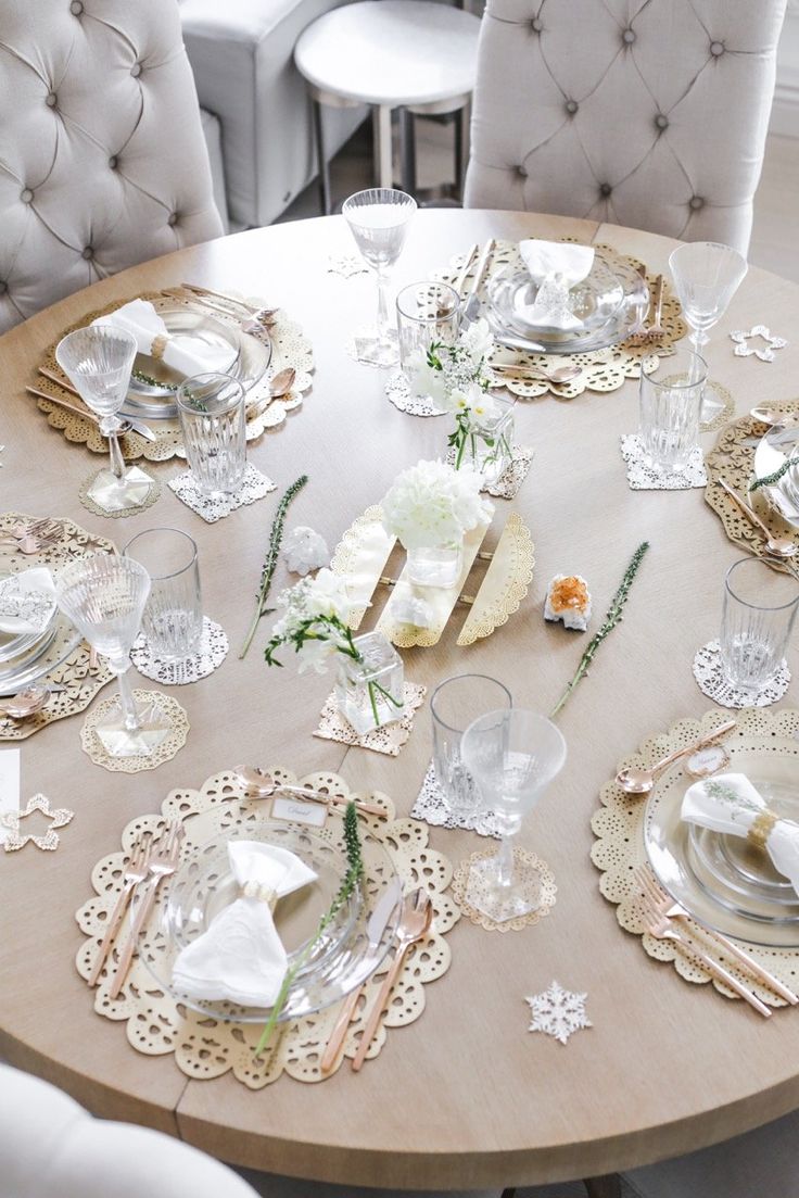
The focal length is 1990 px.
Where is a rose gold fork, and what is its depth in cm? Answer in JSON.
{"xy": [149, 888], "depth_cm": 196.0}
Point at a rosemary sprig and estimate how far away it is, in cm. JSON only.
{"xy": [324, 920], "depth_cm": 190.6}
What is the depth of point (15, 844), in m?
2.016
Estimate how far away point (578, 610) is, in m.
2.195
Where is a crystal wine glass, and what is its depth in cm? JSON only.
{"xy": [509, 794], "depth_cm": 188.6}
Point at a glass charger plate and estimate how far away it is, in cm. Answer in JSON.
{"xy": [290, 920], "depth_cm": 193.2}
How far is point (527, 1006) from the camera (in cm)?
185.8
